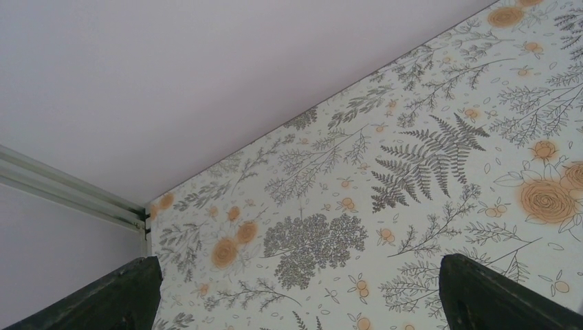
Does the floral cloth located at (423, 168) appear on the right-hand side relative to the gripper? yes
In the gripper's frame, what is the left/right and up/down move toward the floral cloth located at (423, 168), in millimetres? right 147 mm, down 78 mm
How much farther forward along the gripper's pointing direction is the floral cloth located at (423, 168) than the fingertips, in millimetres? ~239 mm
